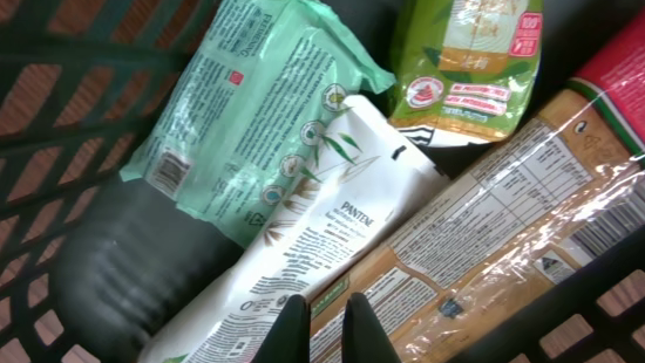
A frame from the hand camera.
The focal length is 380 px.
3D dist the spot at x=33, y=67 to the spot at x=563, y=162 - 177 millimetres
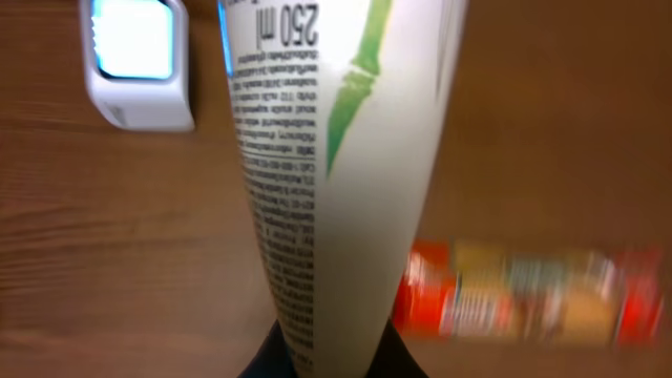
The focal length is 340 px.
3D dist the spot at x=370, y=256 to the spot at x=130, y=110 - 367 millimetres
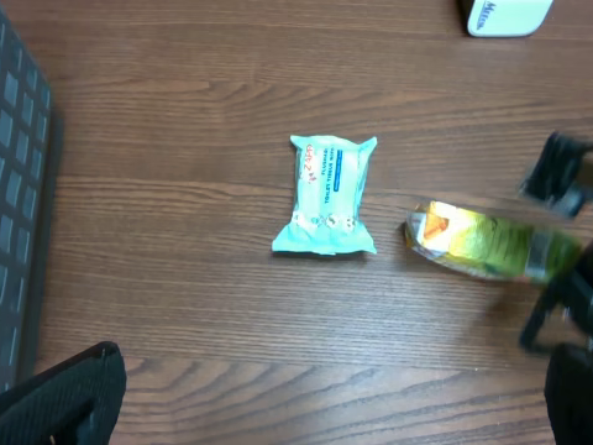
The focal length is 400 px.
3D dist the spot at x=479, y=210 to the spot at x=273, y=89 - 248 millimetres
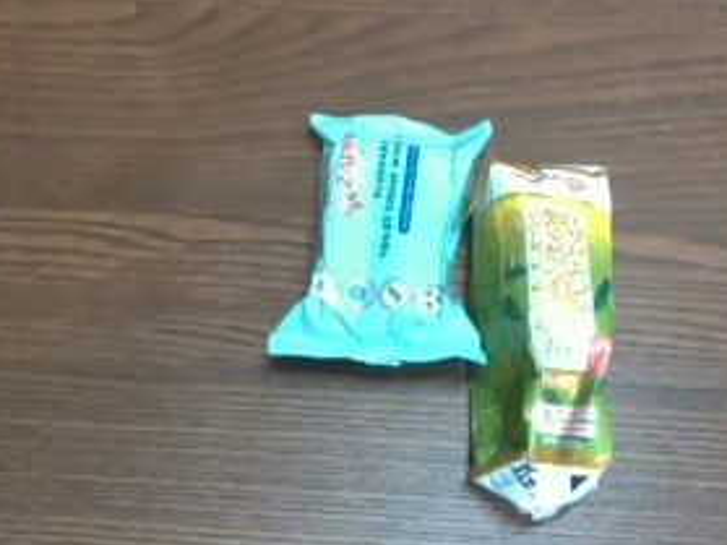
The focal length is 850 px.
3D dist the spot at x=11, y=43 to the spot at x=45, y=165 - 77 millimetres
